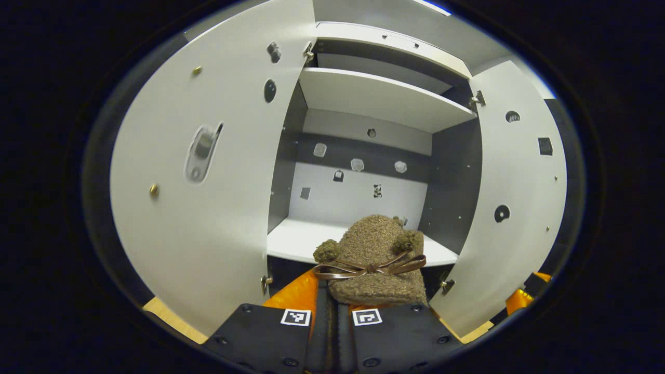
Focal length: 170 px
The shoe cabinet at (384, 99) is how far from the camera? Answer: Estimated at 0.381m.
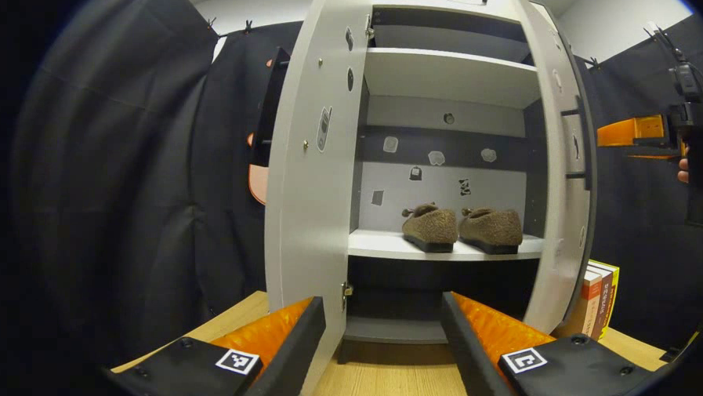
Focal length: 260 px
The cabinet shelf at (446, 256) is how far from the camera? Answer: Estimated at 0.418m.
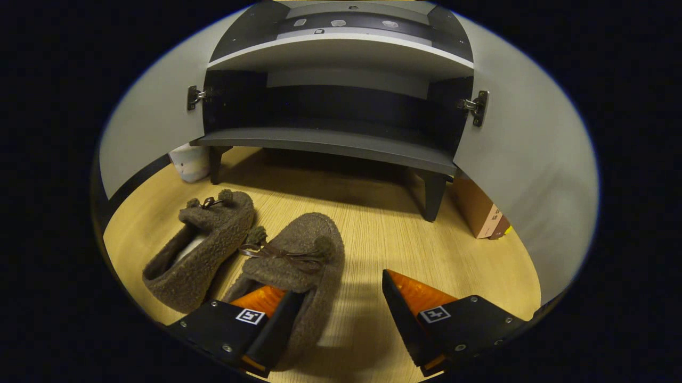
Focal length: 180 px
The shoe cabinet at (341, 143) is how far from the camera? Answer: Estimated at 0.239m.
